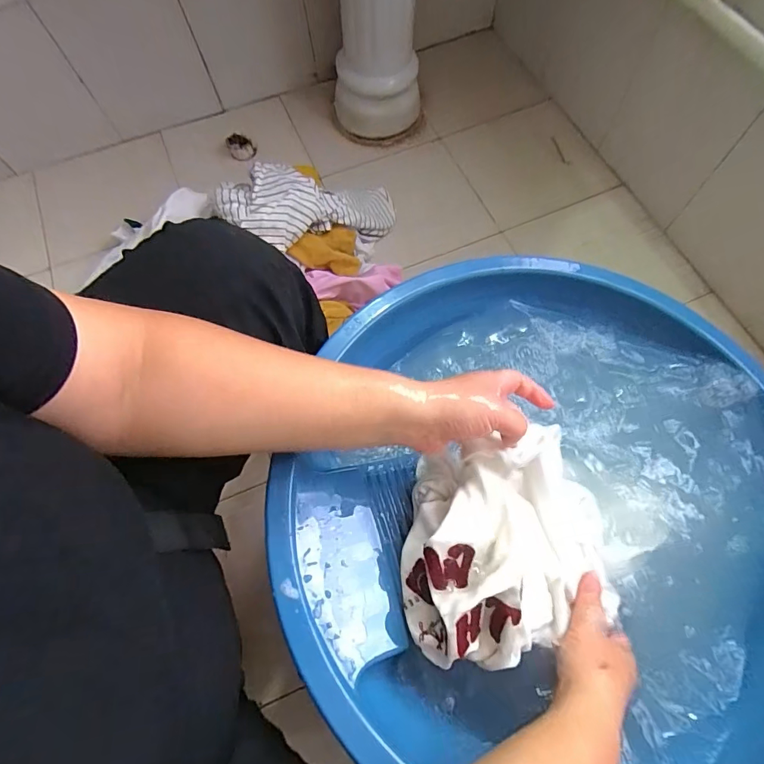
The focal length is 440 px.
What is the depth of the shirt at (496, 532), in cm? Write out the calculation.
Endpoints: (493, 440), (493, 671)
Actual size ≈ 19.6 cm
Size in pixels = 671 - 440 = 231 px
Distance = focal length × actual size / size in pixels = 440 × 19.6 / 231 = 37.3 cm
